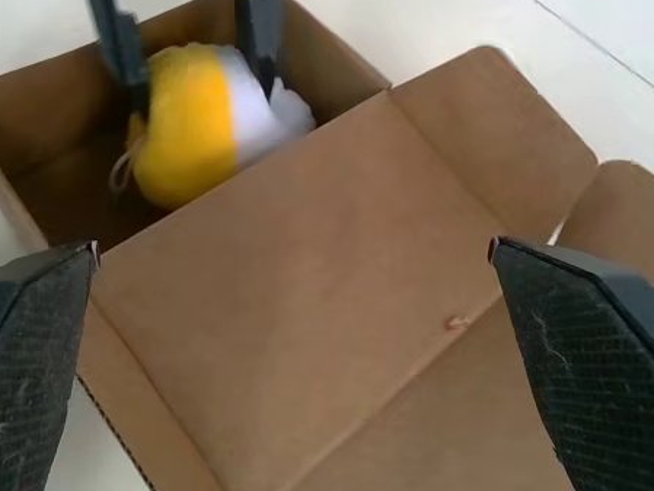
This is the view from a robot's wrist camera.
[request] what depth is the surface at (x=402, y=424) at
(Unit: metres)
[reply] Approximately 0.217 m.
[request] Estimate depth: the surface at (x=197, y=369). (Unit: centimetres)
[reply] Approximately 18.4 cm.
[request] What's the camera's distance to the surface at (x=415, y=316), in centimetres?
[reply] The surface at (x=415, y=316) sits about 22.3 cm away.
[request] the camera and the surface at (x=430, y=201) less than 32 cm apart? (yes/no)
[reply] yes
